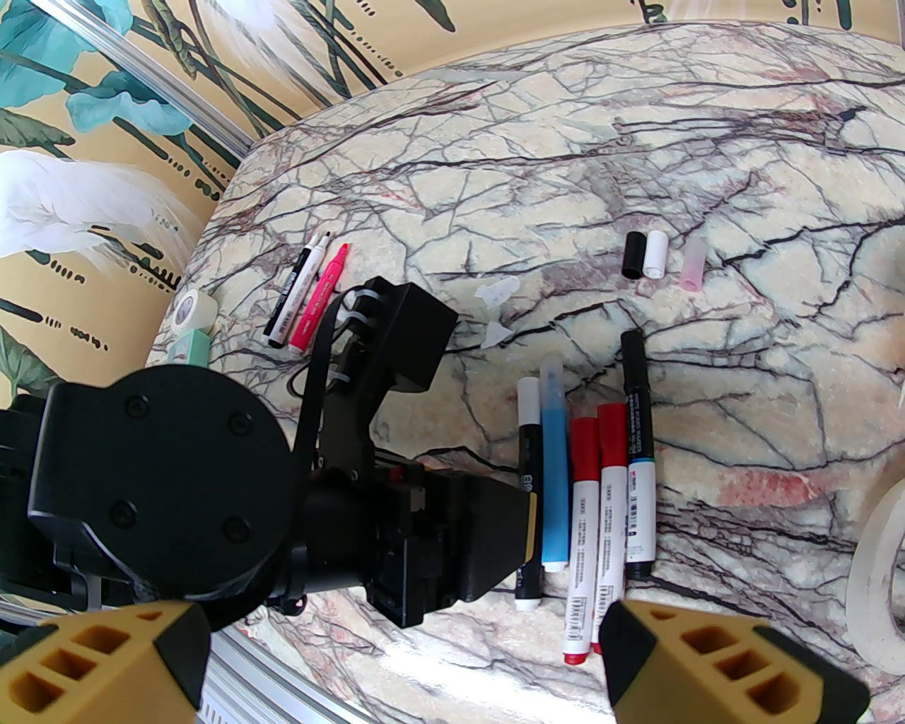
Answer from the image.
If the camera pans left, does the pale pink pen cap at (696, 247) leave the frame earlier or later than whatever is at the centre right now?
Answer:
Earlier
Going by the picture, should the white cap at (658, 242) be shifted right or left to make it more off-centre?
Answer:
Right
